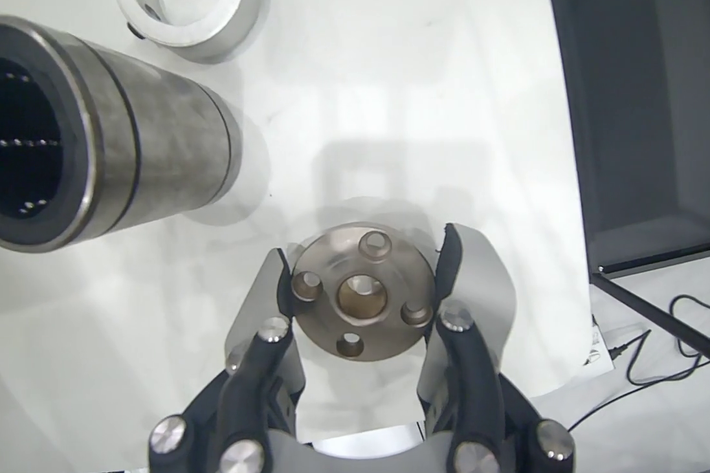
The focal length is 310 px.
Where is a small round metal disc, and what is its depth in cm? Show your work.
Location: (356, 324)
Endpoints: (363, 222), (363, 361)
Apparent size = 361 - 222 = 139 px
Actual size: about 5.3 cm
Depth = focal length * actual size / apparent size = 310 * 5.3 / 139 = 11.8 cm
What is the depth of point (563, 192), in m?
0.122
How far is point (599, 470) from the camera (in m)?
0.856
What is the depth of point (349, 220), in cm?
13.2
